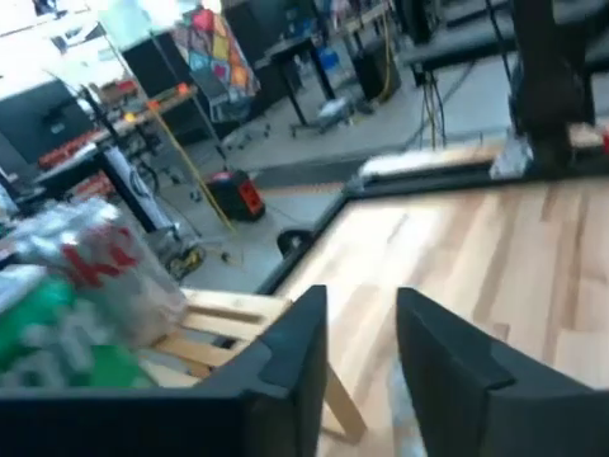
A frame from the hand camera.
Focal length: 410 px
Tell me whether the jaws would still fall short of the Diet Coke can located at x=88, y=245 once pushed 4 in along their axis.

yep

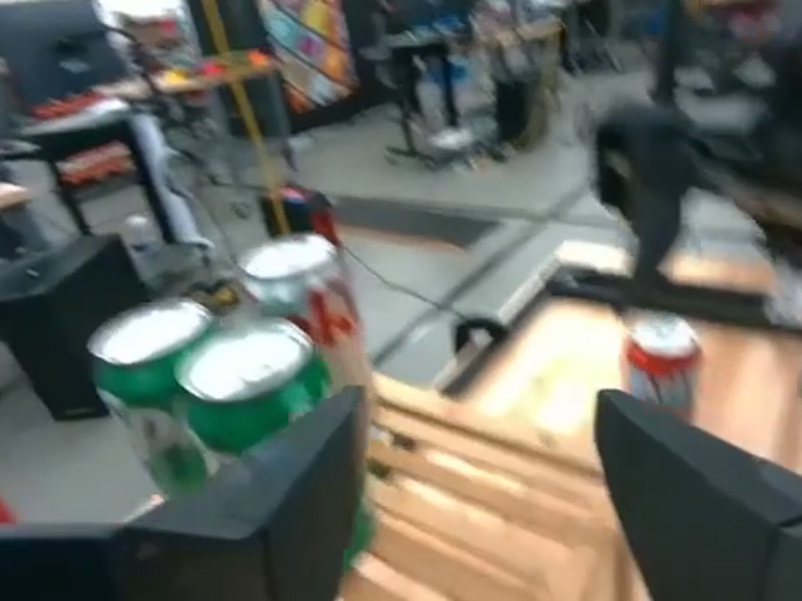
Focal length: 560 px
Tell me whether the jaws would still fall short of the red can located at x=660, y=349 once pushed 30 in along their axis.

nope

